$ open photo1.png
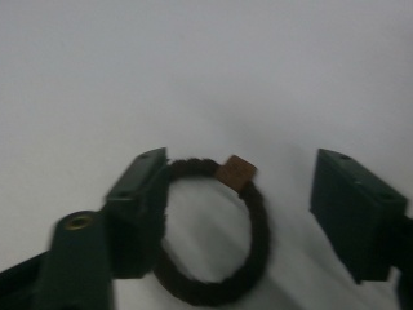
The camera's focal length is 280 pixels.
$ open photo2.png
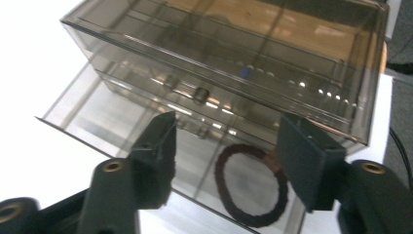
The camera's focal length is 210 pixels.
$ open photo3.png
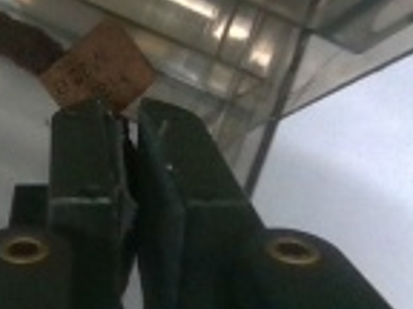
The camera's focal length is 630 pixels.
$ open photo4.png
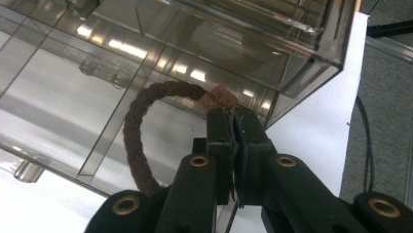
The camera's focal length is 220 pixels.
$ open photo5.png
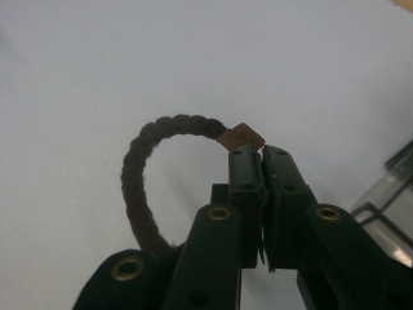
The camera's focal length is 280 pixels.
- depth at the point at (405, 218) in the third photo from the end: 184 mm
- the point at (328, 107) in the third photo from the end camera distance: 183 mm
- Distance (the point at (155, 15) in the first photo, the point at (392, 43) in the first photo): 158 mm
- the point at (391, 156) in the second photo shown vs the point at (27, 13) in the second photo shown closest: the point at (27, 13) in the second photo shown
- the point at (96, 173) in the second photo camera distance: 63 mm
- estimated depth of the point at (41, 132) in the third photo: 156 mm
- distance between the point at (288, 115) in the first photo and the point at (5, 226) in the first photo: 150 mm
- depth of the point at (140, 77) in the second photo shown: 190 mm
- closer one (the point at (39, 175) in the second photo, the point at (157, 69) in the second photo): the point at (157, 69) in the second photo
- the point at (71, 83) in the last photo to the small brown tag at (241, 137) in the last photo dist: 189 mm
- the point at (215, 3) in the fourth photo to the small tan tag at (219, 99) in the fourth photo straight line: 37 mm
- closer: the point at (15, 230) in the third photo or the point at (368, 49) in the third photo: the point at (15, 230) in the third photo
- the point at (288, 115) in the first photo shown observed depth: 148 mm
